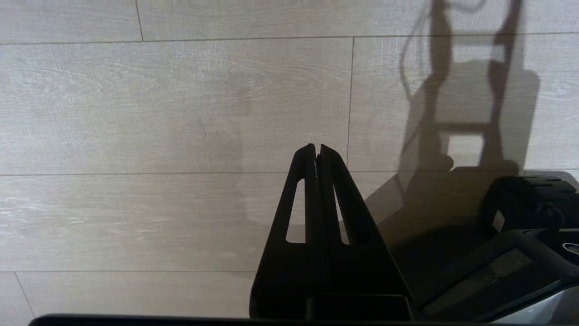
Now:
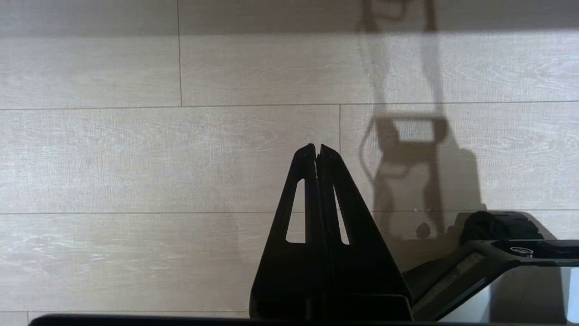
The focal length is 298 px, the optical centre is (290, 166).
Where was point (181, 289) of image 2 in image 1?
[172, 251]
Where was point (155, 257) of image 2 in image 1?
[139, 220]
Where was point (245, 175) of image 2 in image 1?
[233, 129]
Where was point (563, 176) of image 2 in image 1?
out of view
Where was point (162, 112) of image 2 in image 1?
[119, 49]
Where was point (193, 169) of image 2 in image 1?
[169, 123]
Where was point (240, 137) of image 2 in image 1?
[224, 82]
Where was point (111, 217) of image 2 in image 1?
[81, 179]
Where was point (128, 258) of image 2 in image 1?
[109, 221]
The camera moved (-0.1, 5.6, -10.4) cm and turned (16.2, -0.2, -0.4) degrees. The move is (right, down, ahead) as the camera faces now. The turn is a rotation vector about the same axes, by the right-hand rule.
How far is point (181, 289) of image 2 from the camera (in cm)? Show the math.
In image 1: (172, 251)
Lens distortion: small
With the camera's turn undone = (172, 251) rotated by (-16.2, 0.2, 0.4) degrees = (156, 352)
Shift in y = 352 - 289 = 63 px
Pixels from centre = 352 - 166 = 186 px
Depth = (focal length * move down - pixels from centre * move ahead) / shift = (298 * 5.6 - 186 * (-10.4)) / 63 = (1668.8 - (-1934.4)) / 63 = 3603.2 / 63 = 57.2 cm
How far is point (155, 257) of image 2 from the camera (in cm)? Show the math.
In image 1: (139, 220)
Lens distortion: small
With the camera's turn undone = (139, 220) rotated by (-16.2, 0.2, 0.4) degrees = (125, 313)
Shift in y = 313 - 257 = 56 px
Pixels from centre = 313 - 166 = 147 px
Depth = (focal length * move down - pixels from centre * move ahead) / shift = (298 * 5.6 - 147 * (-10.4)) / 56 = (1668.8 - (-1528.8)) / 56 = 3197.6 / 56 = 57.1 cm
